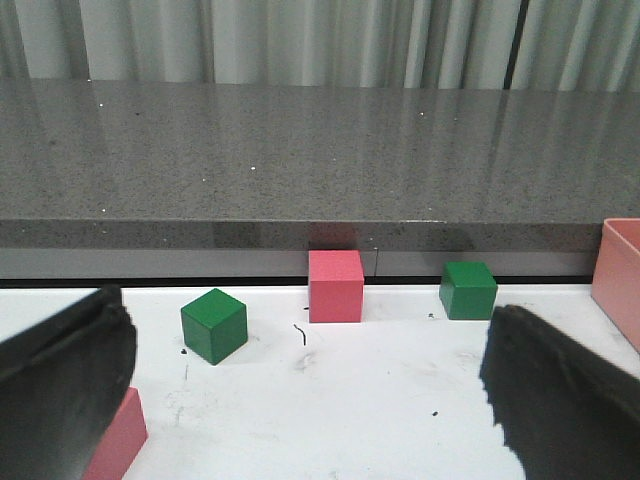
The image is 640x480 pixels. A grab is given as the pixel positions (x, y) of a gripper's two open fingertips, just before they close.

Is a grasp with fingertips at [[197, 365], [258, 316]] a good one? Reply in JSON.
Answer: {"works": true}

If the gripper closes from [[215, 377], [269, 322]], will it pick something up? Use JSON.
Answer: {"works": false, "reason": "slips"}

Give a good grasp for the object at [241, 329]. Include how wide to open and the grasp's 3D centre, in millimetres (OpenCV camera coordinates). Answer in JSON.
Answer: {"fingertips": [[178, 328], [252, 331]], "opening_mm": 77, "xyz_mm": [-110, 117, 515]}

